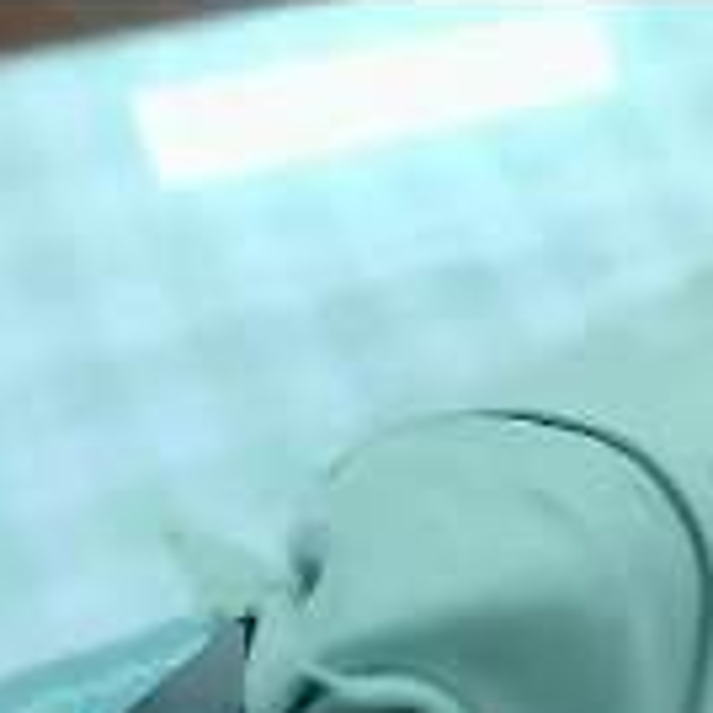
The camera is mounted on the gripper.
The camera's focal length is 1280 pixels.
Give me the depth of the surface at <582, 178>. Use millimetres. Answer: 824 mm
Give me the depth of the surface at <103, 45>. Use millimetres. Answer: 783 mm
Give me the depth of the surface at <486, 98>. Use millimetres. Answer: 840 mm
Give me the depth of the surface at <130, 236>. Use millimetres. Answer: 719 mm
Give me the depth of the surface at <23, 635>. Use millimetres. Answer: 584 mm
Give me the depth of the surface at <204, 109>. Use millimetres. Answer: 778 mm
